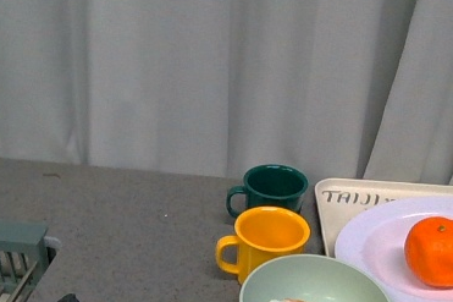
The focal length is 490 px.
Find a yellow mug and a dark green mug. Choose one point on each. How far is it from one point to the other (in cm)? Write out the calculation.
Yellow mug: pixel (269, 231), depth ≈ 52.3 cm
Dark green mug: pixel (271, 185), depth ≈ 60.3 cm
Difference in the image plane ≈ 5.6 cm
Depth difference = 60.3 - 52.3 = 8.0 cm
Straight-line distance = √(difference in the image plane² + depth difference²) = √(5.6² + 8.0²) = 9.8 cm
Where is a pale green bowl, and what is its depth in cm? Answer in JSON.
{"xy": [320, 280], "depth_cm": 47.3}
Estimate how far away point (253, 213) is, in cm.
51.7
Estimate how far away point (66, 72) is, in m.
0.666
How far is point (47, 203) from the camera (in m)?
0.645
